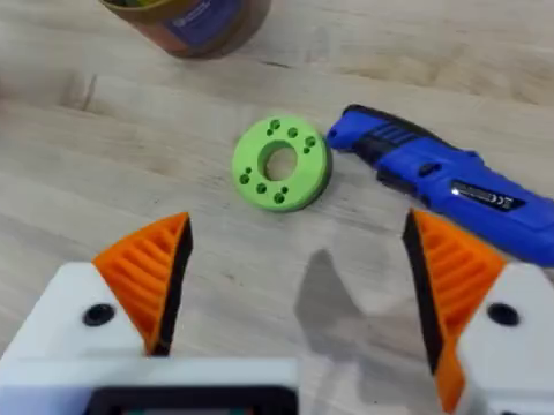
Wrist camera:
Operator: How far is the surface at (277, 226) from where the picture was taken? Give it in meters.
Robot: 0.389 m.
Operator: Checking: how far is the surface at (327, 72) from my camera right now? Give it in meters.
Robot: 0.401 m.
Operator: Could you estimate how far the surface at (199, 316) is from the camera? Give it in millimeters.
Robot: 397 mm.
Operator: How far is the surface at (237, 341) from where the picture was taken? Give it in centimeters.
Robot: 38.2 cm.
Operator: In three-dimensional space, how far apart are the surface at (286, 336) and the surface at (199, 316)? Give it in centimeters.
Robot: 8.6 cm.
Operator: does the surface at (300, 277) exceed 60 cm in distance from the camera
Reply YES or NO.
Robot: NO.
